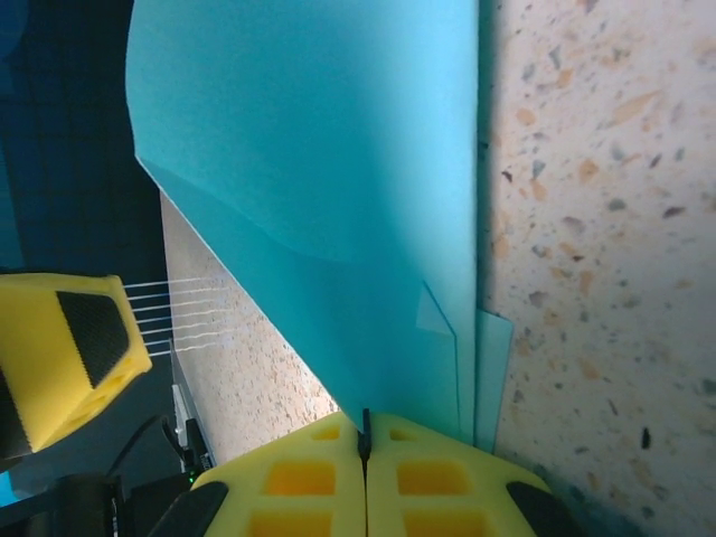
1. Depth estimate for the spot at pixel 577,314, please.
It's 0.059 m away.
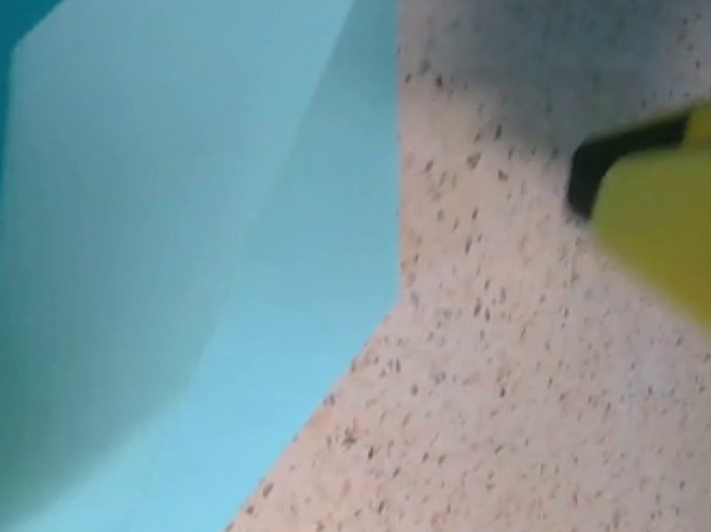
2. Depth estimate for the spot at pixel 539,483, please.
It's 0.237 m away.
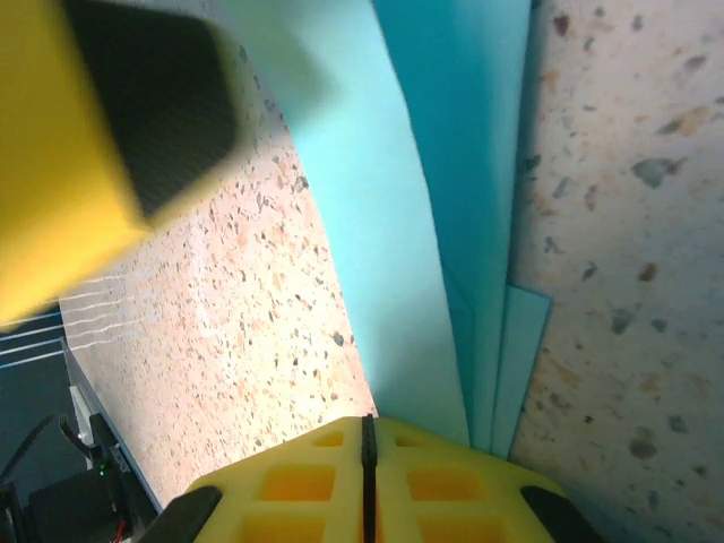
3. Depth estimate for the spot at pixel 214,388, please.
It's 0.175 m away.
